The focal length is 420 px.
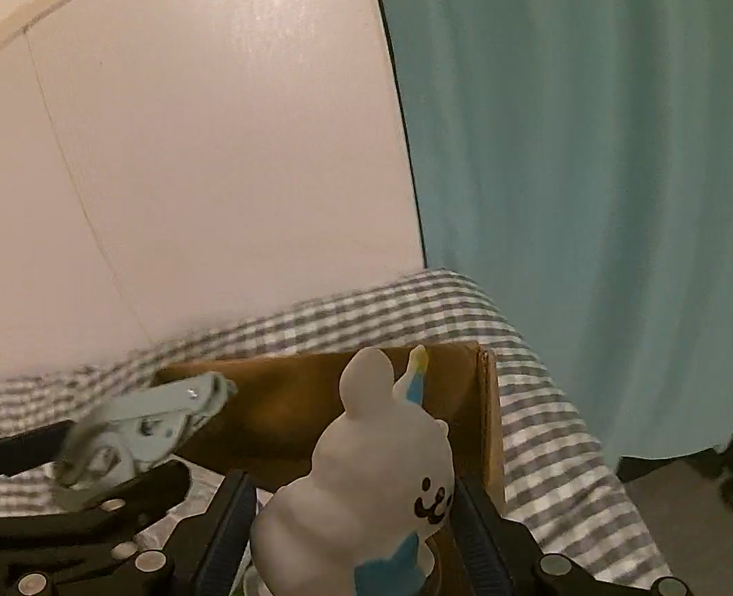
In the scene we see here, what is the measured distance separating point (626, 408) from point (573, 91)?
58.0 centimetres

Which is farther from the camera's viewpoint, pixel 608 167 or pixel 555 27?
pixel 608 167

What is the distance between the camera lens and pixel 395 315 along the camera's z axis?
40.4cm

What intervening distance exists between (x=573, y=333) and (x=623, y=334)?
9.1cm

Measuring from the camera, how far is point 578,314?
1.982 feet

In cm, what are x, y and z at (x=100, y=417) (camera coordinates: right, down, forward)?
(-12.9, 5.3, 17.0)

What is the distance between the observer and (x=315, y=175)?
39.2 centimetres

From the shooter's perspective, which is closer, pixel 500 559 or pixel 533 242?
pixel 500 559

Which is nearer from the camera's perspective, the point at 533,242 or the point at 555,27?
the point at 555,27

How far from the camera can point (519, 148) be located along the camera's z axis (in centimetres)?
45.8

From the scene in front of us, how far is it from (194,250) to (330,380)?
248mm

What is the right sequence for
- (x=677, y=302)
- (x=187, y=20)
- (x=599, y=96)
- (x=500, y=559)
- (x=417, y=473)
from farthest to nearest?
(x=677, y=302), (x=599, y=96), (x=187, y=20), (x=417, y=473), (x=500, y=559)

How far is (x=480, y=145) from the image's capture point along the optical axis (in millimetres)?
445

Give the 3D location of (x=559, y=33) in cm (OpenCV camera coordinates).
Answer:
(22.2, -31.9, 38.9)

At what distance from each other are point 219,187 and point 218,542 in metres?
0.364

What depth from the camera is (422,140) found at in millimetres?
412

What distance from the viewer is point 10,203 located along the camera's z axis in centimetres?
34.6

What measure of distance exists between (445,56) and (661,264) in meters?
0.418

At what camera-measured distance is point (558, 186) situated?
489mm

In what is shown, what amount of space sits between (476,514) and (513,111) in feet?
1.509

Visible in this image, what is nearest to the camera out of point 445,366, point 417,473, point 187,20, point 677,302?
point 417,473

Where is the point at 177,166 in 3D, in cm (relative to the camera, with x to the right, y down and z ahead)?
(-17.9, -13.2, 36.9)

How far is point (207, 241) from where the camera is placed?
40.9cm
